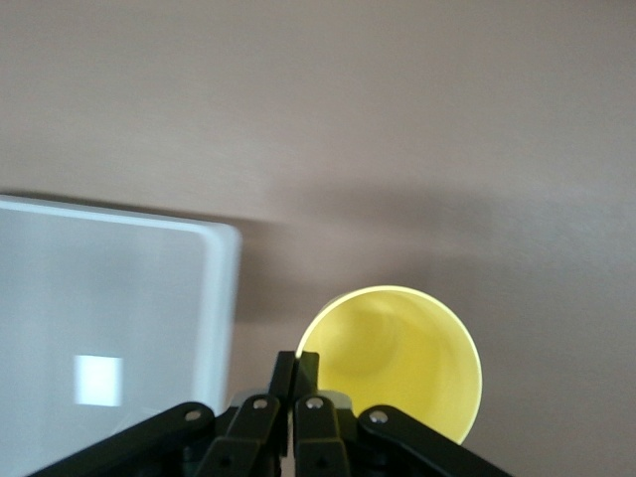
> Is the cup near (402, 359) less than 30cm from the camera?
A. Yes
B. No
A.
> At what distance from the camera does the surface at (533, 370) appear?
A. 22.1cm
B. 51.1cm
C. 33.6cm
C.
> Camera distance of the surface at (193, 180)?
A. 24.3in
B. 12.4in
B.
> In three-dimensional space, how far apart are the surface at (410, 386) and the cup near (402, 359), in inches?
0.7in
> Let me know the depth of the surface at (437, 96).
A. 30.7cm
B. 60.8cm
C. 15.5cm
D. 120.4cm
A.
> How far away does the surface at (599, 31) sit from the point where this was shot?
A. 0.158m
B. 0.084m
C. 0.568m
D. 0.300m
D.
